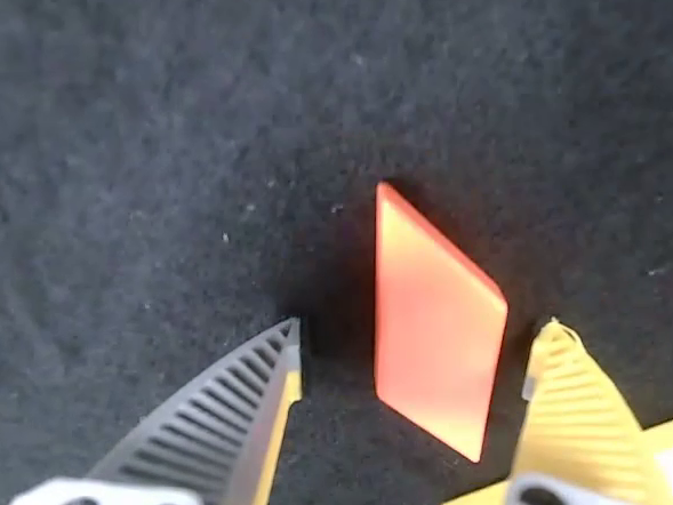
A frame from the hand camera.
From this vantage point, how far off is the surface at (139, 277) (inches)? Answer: ~3.9 in
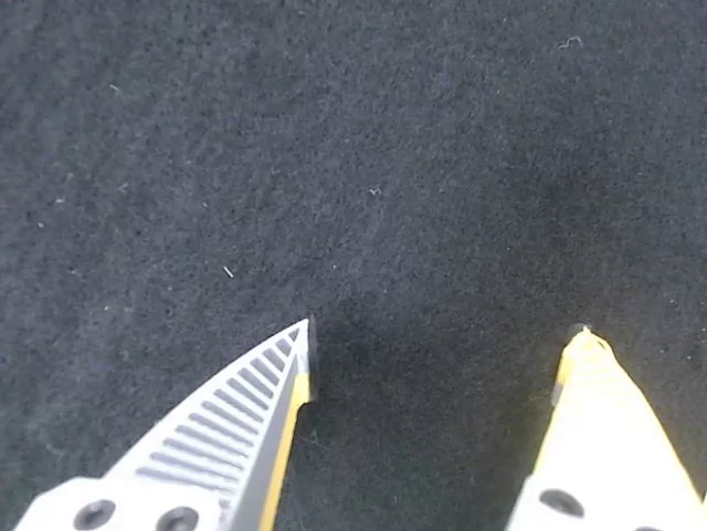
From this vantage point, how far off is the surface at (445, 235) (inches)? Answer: ~5.7 in
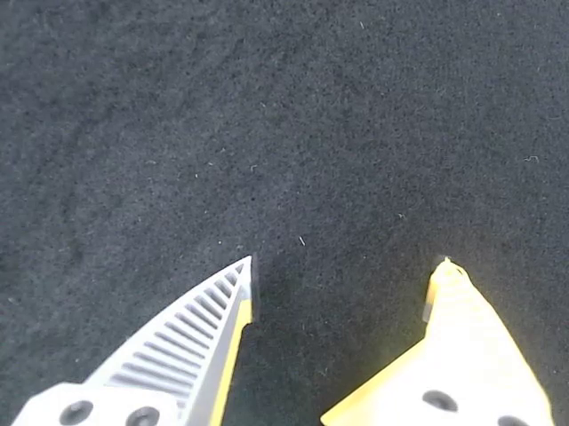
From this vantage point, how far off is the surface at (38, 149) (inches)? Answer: ~5.4 in
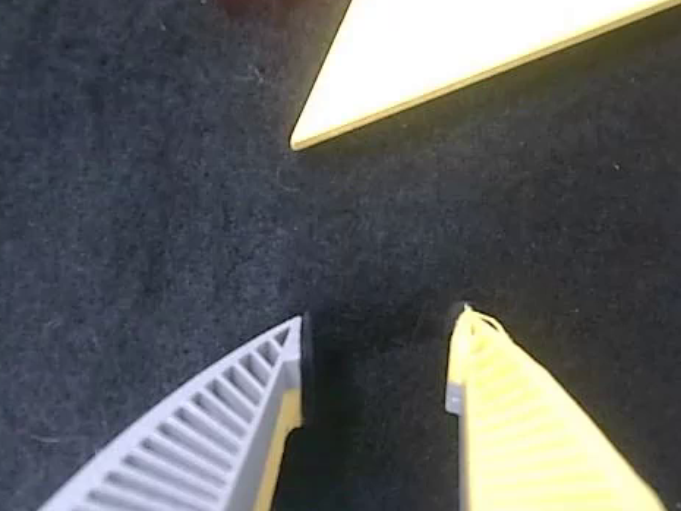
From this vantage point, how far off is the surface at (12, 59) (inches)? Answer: ~5.0 in
